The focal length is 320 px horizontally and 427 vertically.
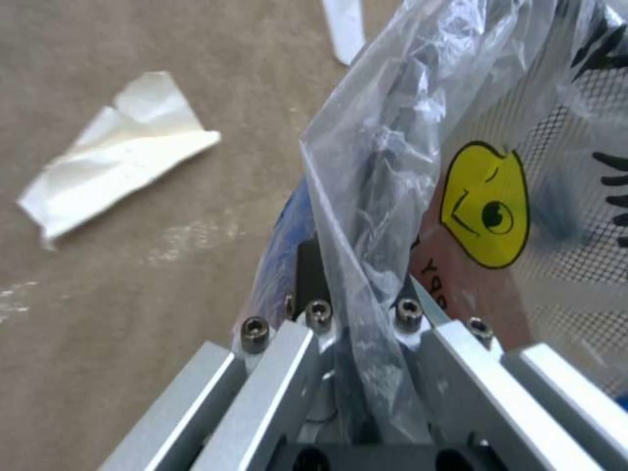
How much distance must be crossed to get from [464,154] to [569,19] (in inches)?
2.43

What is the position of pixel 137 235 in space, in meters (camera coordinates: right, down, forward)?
(-0.250, 0.002, 0.456)

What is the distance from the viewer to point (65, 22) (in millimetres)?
558

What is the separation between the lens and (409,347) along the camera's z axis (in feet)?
0.309

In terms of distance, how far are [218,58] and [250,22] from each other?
116 mm

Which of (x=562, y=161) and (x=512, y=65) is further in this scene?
(x=562, y=161)

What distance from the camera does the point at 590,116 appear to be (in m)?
0.142

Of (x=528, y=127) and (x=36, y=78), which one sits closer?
(x=528, y=127)

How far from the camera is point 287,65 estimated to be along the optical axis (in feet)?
2.182

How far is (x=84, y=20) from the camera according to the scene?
1.870 feet

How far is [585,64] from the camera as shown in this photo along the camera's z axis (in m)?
0.133

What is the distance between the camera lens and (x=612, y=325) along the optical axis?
0.559 ft

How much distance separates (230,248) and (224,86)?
0.833 feet

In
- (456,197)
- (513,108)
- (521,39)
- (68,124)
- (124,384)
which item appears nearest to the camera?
(521,39)

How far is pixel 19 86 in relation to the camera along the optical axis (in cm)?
49.2

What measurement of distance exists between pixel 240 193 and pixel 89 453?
317mm

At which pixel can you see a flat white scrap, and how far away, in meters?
(118, 177), 0.447 meters

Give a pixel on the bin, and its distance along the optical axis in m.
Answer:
[497,209], 0.185 m

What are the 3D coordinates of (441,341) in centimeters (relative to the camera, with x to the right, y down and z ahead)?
(3.4, 2.1, 8.4)
